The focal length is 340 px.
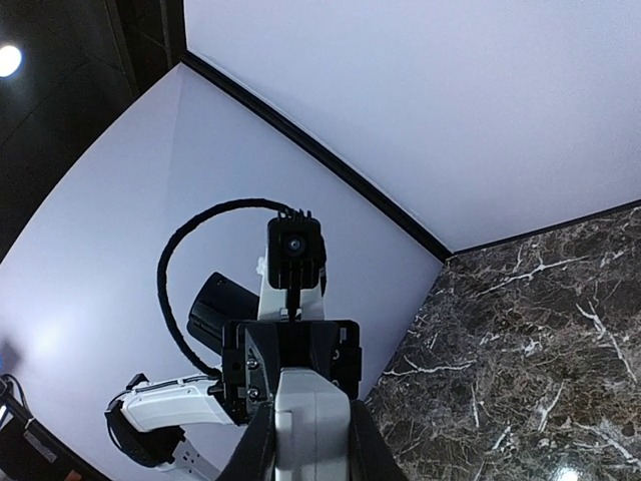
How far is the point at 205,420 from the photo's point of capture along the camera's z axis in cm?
36.4

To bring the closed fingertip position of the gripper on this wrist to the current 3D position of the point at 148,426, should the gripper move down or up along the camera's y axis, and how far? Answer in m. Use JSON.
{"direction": "down", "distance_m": 0.204}

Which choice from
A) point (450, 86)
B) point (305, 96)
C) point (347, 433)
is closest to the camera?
point (347, 433)

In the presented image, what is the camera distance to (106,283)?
70.2 centimetres

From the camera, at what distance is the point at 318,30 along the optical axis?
21.75 inches

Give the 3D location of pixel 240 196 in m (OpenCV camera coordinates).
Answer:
(-0.171, -0.109, 0.823)

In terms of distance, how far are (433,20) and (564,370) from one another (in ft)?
1.705

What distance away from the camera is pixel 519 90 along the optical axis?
0.412 m

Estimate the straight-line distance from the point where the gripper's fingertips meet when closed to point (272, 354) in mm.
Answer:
101

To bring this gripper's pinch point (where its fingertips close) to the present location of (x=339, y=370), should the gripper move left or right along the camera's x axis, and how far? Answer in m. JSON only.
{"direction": "right", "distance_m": 0.021}

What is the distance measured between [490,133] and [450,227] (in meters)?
0.347

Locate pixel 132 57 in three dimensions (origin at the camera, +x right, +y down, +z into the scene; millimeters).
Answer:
(-1570, -1618, 2449)

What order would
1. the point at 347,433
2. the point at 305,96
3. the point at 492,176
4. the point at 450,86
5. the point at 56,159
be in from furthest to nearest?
1. the point at 56,159
2. the point at 305,96
3. the point at 492,176
4. the point at 450,86
5. the point at 347,433

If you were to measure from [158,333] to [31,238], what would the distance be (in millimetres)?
415

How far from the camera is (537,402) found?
13.84 inches

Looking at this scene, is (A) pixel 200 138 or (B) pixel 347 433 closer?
(B) pixel 347 433

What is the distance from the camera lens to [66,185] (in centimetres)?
71.0

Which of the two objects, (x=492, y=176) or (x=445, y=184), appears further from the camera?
(x=445, y=184)

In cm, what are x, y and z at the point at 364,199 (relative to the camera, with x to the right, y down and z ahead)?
(14.2, -11.1, 90.6)

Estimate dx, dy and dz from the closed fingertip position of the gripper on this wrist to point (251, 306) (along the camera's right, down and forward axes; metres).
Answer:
(-0.056, 0.009, 0.222)

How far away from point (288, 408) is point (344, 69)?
651 millimetres

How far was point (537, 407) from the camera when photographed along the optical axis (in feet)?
1.131

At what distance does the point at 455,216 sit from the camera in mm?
774

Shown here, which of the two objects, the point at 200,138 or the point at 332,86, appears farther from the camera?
the point at 200,138

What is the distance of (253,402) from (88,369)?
2.244 feet

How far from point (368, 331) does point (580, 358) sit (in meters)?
0.550

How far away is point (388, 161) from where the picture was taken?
76.9cm
